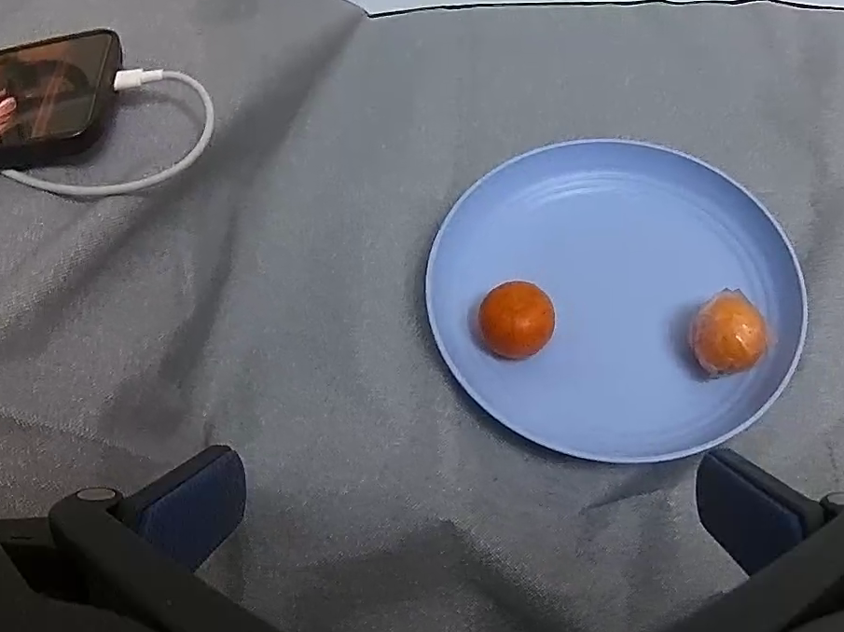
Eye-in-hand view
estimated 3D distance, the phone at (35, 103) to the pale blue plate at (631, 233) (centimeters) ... 32
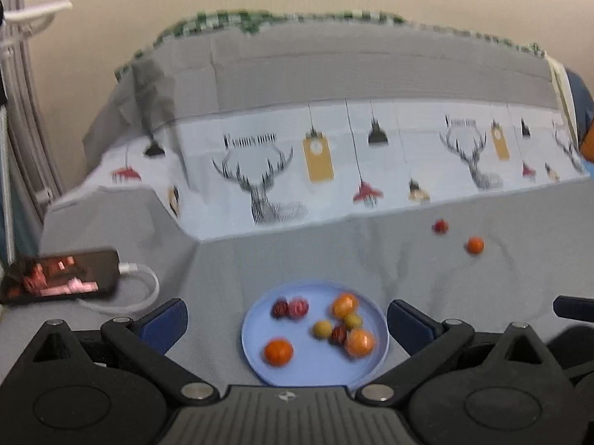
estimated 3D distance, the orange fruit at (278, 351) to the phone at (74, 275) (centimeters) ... 27
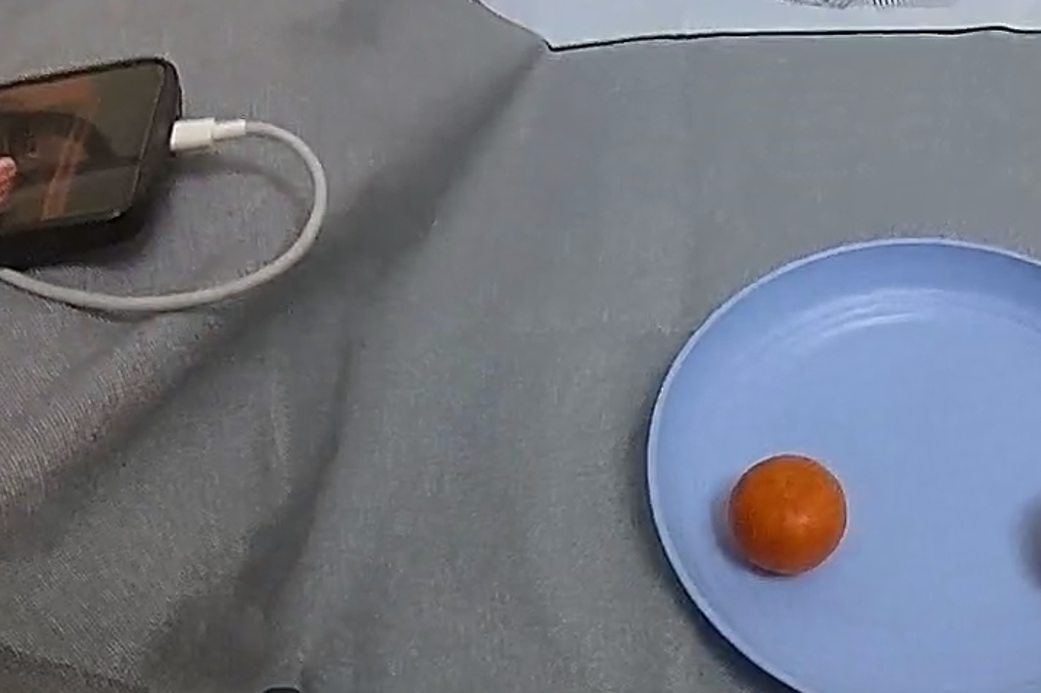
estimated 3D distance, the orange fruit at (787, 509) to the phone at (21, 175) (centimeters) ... 26
